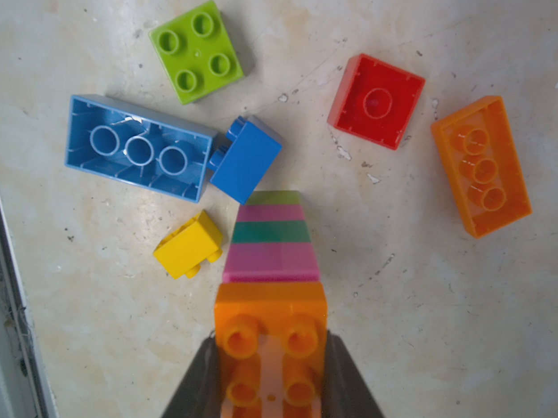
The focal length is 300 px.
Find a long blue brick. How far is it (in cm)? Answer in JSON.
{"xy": [137, 148], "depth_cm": 14.4}
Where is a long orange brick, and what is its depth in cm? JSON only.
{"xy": [481, 166], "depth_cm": 15.9}
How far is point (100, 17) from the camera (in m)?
0.147
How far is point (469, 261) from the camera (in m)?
0.182
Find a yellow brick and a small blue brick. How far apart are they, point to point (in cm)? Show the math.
Yellow brick: pixel (188, 245), depth ≈ 16.1 cm
Small blue brick: pixel (246, 159), depth ≈ 13.3 cm
Difference in the image plane ≈ 5.3 cm
Depth difference = 16.1 - 13.3 = 2.8 cm
Distance = √(difference in the image plane² + depth difference²) = √(5.3² + 2.8²) = 6.0 cm
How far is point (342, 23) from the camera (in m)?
0.149
